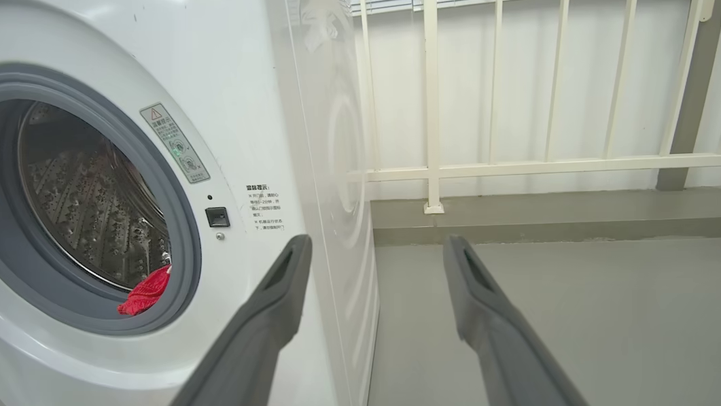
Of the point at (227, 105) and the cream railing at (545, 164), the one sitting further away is the cream railing at (545, 164).
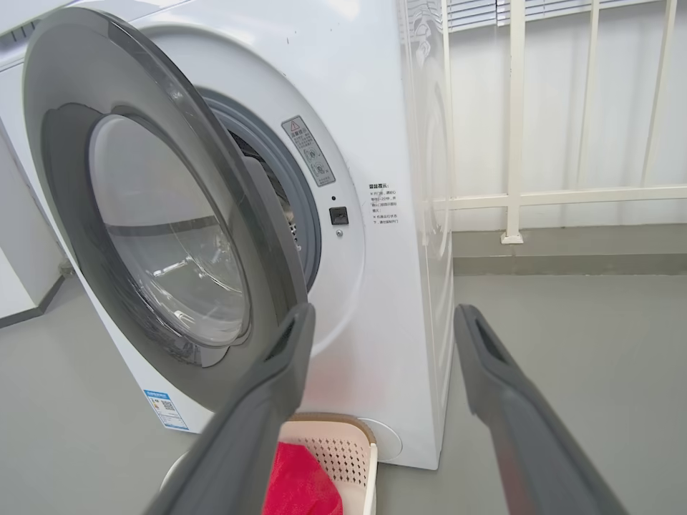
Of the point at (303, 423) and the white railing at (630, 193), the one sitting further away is the white railing at (630, 193).
